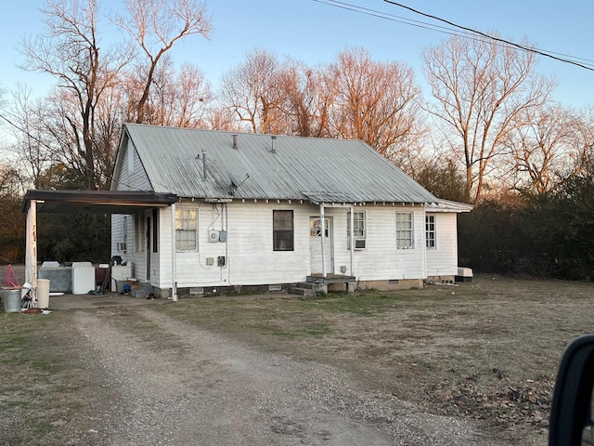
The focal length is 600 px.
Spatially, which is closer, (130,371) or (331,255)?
(130,371)

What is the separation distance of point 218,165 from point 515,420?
1484cm

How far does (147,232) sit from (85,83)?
2113 cm

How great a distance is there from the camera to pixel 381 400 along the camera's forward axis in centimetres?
644

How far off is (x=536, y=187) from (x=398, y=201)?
55.4 feet

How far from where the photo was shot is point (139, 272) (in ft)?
65.1

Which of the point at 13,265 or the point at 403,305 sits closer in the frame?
the point at 403,305

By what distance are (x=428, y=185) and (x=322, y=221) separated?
1603cm

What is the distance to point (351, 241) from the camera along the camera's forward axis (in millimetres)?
18719

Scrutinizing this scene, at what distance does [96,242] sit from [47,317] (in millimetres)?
20981

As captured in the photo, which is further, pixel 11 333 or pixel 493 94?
pixel 493 94

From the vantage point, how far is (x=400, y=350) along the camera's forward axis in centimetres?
909

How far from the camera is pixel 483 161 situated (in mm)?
38844

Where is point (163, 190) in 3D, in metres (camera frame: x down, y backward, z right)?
(-0.91, -17.08, -3.78)

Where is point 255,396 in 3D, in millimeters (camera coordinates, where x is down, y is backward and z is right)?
(1902, -6609, -454)

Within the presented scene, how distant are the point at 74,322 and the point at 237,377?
6.63 m

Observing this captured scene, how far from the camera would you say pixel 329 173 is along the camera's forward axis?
21.0 meters

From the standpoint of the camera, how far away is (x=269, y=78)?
39781mm

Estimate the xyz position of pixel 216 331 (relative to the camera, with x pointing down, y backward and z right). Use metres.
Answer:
(2.05, -11.41, -1.52)

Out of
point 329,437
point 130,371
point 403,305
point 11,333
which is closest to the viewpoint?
point 329,437

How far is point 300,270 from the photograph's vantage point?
1905 centimetres

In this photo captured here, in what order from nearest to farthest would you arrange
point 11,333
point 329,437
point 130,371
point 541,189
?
point 329,437
point 130,371
point 11,333
point 541,189

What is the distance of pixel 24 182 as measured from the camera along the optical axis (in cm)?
3831
